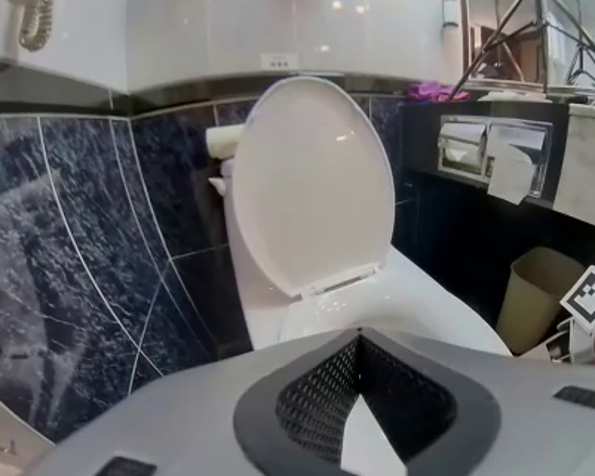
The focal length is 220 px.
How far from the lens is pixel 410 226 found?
34.42 inches

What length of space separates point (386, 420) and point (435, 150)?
2.283 ft

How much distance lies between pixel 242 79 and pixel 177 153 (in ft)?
0.85

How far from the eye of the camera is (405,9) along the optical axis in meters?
0.47

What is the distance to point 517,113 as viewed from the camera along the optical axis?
28.4 cm

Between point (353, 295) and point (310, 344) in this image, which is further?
point (353, 295)

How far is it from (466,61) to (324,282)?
1.03m

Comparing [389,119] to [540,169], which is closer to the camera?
[540,169]

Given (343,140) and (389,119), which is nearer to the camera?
(343,140)

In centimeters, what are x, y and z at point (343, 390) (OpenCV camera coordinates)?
(1.8, 7.3, 9.5)

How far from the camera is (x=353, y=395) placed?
0.10 metres

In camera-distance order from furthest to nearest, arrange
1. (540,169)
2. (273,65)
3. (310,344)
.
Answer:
(273,65) > (540,169) > (310,344)

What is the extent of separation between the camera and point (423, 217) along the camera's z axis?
0.88m

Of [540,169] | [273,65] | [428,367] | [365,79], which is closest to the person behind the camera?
[428,367]

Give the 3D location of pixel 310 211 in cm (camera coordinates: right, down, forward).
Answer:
(2.7, -5.6, 46.9)

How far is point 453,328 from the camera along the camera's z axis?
0.33 m

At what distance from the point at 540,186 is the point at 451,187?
600 millimetres

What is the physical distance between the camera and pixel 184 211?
25.26 inches

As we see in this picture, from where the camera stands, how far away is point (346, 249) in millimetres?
502

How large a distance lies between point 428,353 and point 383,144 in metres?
0.76

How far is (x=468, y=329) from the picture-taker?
1.020ft

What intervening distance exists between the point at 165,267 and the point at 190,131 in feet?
1.24

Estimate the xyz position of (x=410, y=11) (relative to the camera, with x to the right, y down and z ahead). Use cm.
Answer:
(33.6, -78.5, 47.8)
